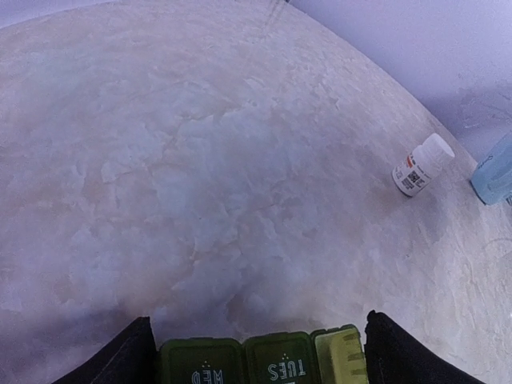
what correction lines the end effector up with the white pill bottle? horizontal and vertical
Use cm. Return JSON. Use signs: + is right and up.
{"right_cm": 14.6, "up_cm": 1.3}
Suppose you drive the end effector forward by 7.8 cm. Would you still come up short of the white pill bottle? Return JSON.
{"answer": true}
